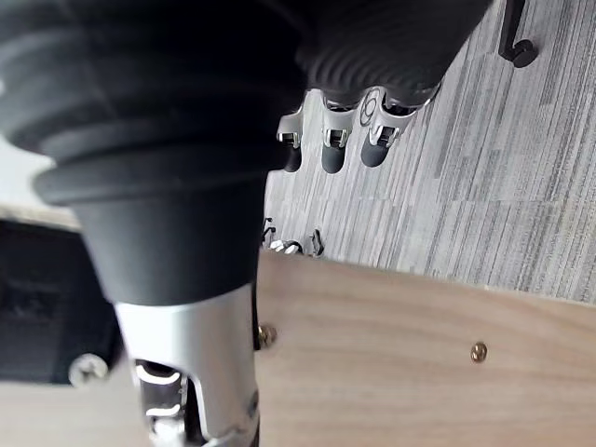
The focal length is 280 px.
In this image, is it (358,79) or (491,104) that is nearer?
(358,79)

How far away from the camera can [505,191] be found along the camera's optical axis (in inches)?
29.48

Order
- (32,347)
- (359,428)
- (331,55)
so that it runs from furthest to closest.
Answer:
(359,428) > (32,347) > (331,55)

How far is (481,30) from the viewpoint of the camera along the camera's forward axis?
2.928 feet

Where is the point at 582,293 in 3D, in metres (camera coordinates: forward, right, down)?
(0.559, 0.596, 0.121)

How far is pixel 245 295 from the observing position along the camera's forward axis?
0.218 ft

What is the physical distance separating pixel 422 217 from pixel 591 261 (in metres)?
0.510

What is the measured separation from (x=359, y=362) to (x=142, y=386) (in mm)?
112

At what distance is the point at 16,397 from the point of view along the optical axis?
0.343 ft

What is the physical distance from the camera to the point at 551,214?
2.086ft

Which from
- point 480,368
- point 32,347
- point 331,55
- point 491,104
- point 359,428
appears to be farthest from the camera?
point 491,104

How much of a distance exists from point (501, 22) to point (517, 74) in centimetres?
20.7

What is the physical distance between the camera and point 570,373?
19.0 cm

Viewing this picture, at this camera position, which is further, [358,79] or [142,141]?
[358,79]

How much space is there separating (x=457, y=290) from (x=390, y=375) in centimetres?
6.4

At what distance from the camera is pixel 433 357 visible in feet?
0.522

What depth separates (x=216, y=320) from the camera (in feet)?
0.203

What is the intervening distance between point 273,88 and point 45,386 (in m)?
0.139

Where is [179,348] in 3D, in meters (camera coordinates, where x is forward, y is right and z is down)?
(0.061, -0.024, 0.025)

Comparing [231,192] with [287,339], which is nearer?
[231,192]

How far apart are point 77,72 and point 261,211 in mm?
40

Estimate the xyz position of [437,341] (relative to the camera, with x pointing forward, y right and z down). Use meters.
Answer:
(0.160, 0.084, 0.061)

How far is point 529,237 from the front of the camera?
67.6cm
